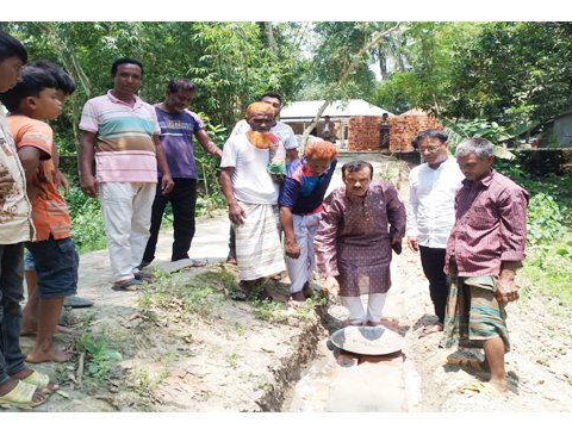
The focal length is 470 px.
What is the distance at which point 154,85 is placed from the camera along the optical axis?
11.2 metres

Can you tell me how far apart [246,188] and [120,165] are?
977 millimetres

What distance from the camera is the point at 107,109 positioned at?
3.56 m

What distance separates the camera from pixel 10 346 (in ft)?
7.31

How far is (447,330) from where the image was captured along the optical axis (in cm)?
312

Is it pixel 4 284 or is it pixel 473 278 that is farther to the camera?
pixel 473 278

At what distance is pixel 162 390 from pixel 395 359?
6.26ft

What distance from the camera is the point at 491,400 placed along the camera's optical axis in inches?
108

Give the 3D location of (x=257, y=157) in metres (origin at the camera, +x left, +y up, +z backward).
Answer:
(0.23, 0.47, -3.85)

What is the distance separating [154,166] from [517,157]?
11.0m

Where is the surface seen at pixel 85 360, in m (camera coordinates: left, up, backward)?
(1.11, -0.81, -2.61)

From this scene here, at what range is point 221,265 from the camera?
4.60 meters

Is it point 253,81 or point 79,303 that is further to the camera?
point 253,81

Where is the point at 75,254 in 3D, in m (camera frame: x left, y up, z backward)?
(1.25, -0.24, -2.79)

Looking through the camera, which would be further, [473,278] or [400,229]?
[400,229]

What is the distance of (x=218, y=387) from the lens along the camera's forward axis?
2.79 m

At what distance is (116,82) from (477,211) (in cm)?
279

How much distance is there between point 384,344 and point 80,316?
7.38ft

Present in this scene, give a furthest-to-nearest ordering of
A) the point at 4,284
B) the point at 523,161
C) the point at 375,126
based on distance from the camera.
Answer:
the point at 375,126 > the point at 523,161 > the point at 4,284

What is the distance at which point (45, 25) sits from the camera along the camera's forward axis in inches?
414

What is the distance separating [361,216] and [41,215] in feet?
7.28

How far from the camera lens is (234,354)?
3.07 metres

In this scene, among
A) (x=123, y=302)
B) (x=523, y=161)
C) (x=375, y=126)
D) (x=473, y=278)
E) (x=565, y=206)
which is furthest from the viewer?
(x=375, y=126)
